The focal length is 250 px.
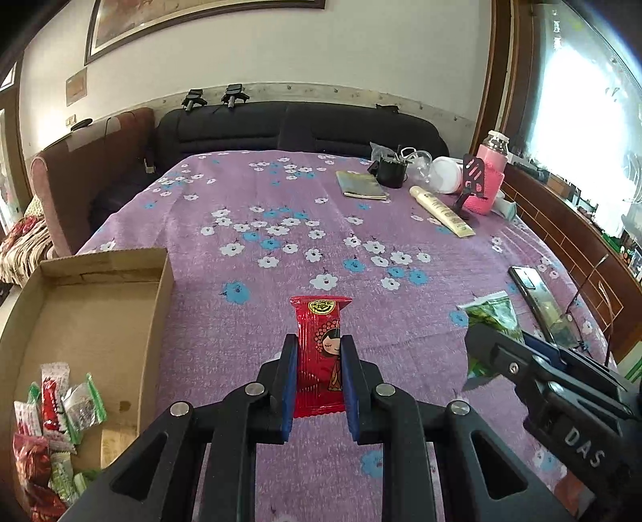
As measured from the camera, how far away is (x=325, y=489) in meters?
0.103

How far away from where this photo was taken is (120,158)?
98.6 centimetres

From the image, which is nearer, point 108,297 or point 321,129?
point 108,297

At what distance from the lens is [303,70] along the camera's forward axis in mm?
1232

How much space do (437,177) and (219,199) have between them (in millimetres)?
436

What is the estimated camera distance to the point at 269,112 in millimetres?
1205

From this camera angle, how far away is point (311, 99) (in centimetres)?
134.3

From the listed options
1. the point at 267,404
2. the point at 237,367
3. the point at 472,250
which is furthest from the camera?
the point at 472,250

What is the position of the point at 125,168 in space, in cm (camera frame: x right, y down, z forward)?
(-114.6, -57.1, 105.1)

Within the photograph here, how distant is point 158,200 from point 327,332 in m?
0.386

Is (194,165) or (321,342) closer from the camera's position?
(321,342)

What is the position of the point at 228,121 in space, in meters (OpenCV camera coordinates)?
(-0.519, -0.804, 1.178)

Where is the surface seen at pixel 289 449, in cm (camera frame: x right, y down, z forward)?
(-2.0, 12.0, 12.4)

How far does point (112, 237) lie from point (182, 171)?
0.249 m

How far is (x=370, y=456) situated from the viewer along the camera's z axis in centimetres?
12.3

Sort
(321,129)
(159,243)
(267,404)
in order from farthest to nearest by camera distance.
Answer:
1. (321,129)
2. (159,243)
3. (267,404)

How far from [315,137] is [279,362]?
1.393 metres

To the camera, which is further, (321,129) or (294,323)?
(321,129)

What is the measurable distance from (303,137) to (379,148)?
431 mm

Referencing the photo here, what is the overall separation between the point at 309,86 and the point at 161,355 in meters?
1.648

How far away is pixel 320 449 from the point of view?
0.126 m

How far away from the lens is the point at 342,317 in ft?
0.702

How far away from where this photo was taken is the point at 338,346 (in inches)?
4.36
